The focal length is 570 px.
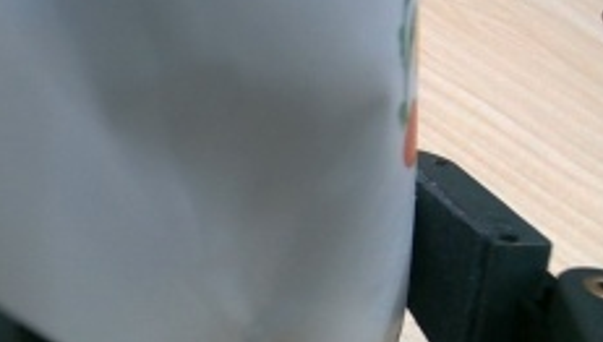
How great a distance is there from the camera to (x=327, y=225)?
7.5 cm

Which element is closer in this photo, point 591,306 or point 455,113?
point 591,306

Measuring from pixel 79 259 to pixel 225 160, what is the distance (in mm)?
19

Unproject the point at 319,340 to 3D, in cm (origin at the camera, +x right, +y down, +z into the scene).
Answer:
(0.2, 2.4, 8.4)

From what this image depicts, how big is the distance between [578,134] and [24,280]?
28.7 cm

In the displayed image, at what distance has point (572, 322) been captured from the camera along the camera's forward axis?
70 mm

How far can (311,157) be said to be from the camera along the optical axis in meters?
0.068

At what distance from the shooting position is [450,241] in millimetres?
86

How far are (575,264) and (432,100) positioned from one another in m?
0.090

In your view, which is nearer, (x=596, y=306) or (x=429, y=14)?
(x=596, y=306)

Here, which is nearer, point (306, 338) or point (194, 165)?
point (194, 165)

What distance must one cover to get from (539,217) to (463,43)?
0.109m

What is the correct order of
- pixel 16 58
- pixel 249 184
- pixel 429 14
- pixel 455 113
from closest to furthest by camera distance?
pixel 16 58
pixel 249 184
pixel 455 113
pixel 429 14

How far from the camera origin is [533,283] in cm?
7.9

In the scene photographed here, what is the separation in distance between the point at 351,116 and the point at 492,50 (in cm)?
27.1

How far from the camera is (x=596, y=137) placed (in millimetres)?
295

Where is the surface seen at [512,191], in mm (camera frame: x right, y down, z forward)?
(86, 8, 254)

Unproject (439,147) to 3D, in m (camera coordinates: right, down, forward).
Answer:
(0.058, -0.010, 0.258)

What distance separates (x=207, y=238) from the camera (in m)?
0.065

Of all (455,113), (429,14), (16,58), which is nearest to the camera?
(16,58)

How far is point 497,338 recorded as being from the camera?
82 mm

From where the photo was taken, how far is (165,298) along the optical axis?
0.213 ft

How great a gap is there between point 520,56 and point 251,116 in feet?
0.959
